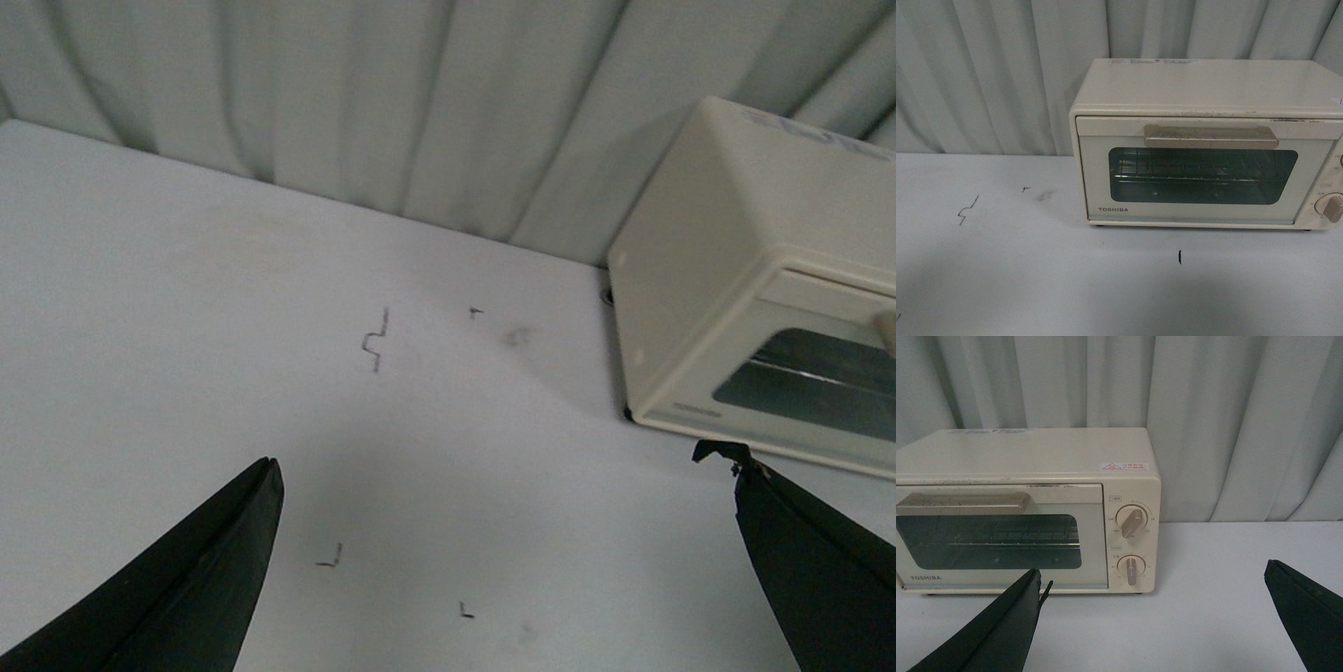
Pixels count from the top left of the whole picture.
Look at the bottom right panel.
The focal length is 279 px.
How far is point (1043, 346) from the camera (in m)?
0.390
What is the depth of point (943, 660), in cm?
6.1
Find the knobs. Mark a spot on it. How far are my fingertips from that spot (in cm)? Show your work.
Where the fingertips would meet: pixel (1141, 569), depth ≈ 10.0 cm
Knobs: pixel (1132, 523), depth ≈ 30.7 cm
Forward = object depth - fingertip depth = 30.7 - 10.0 = 20.7 cm
Right of the fingertips ≈ 0.6 cm
Down from the fingertips ≈ -0.5 cm
Total distance = √(forward² + right² + down²) = √(20.7² + 0.6² + (-0.5)²) = 20.7 cm
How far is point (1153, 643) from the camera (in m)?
0.348
